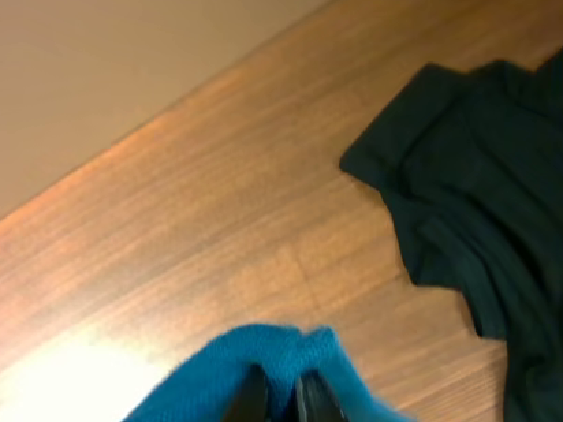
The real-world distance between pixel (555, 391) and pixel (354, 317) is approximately 20 centimetres.
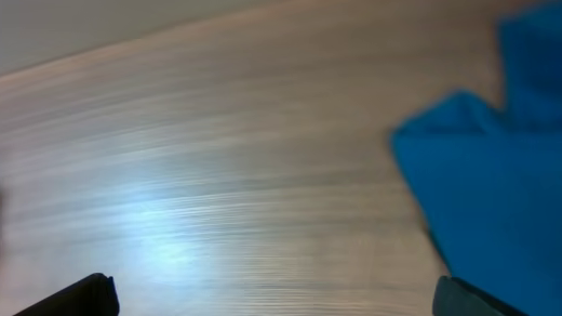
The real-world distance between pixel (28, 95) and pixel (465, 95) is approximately 58 centimetres.
